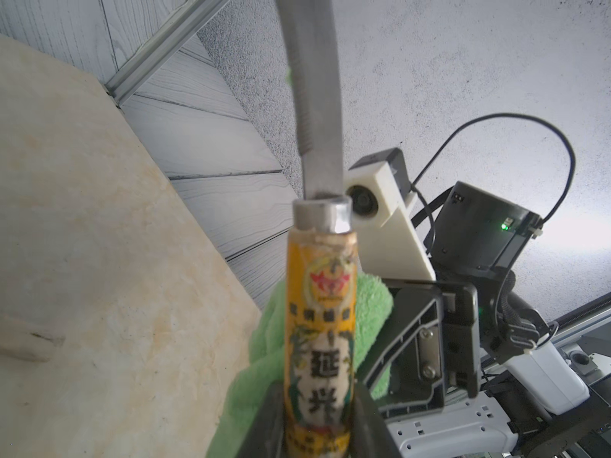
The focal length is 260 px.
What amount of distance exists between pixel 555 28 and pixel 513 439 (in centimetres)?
67.5

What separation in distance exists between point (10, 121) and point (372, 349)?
1.542 feet

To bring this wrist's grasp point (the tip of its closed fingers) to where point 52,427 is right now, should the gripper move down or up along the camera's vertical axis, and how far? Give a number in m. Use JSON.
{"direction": "down", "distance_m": 0.095}

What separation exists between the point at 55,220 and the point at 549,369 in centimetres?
59.3

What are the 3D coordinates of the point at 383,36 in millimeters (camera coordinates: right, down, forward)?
(158, -363, 533)

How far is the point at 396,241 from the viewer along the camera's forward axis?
0.509 ft

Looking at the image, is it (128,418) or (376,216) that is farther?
(128,418)

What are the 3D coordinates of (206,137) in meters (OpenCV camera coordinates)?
(-0.222, -0.192, 0.593)

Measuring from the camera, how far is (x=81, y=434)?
21.5 centimetres

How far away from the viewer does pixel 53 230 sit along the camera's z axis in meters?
0.29

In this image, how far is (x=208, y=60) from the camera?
0.57 metres

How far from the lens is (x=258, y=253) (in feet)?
2.10

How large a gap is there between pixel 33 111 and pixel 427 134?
0.66 meters

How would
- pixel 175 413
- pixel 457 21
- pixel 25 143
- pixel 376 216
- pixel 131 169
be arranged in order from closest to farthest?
pixel 376 216
pixel 175 413
pixel 25 143
pixel 131 169
pixel 457 21

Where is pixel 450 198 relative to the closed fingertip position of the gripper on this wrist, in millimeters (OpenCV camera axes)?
(117, -78, 116)

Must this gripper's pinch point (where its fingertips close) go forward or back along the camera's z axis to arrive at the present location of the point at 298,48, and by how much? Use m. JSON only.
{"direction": "back", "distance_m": 0.041}

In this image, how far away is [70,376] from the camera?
0.23m

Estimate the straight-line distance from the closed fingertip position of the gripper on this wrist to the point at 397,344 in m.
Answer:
0.05

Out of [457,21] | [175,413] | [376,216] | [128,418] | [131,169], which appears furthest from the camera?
[457,21]

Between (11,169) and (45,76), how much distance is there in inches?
8.28

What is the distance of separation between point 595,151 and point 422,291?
68.5 cm

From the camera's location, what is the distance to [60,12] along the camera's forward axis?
43.7 centimetres

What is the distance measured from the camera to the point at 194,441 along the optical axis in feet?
0.97

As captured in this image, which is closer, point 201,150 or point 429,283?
point 429,283

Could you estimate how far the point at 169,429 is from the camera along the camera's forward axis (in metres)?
0.28

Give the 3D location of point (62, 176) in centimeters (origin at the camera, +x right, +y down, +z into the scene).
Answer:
(-31.5, -6.3, 34.1)

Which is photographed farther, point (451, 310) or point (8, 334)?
point (8, 334)
